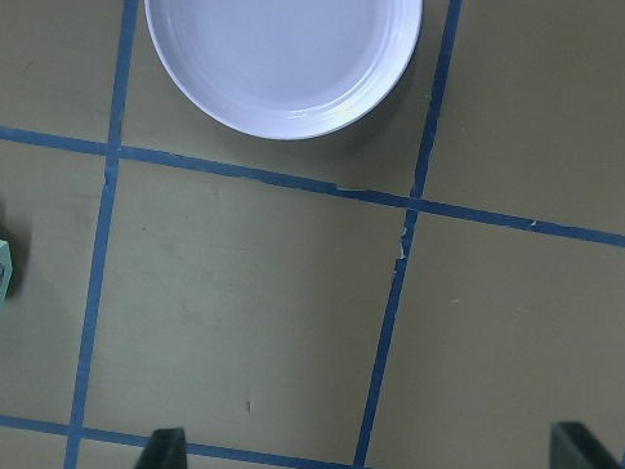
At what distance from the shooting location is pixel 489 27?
0.464 metres

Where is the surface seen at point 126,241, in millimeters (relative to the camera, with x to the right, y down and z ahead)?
(-148, 6, 479)

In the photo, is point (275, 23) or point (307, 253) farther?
point (307, 253)

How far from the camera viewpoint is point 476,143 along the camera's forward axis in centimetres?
48.0

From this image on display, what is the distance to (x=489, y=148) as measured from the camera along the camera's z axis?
48.1cm

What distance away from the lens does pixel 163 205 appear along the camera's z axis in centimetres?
47.5

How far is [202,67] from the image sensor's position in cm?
44.7

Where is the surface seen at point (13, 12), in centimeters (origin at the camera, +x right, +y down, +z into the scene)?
(-22.3, -16.6, 44.4)

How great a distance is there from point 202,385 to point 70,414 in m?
0.113

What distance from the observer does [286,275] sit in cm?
49.0

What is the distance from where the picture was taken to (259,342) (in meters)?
0.499

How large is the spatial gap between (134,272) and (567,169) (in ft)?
1.187

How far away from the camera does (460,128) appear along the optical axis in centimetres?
47.7

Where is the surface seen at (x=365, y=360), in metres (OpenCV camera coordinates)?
(0.045, 0.106, 0.507)

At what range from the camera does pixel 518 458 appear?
0.531m

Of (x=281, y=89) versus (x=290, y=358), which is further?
(x=290, y=358)

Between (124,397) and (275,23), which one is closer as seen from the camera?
(275,23)

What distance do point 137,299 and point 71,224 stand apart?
0.079 meters

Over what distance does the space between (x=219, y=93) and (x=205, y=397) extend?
9.87 inches

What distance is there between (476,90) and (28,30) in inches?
13.61

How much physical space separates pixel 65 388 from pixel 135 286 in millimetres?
106
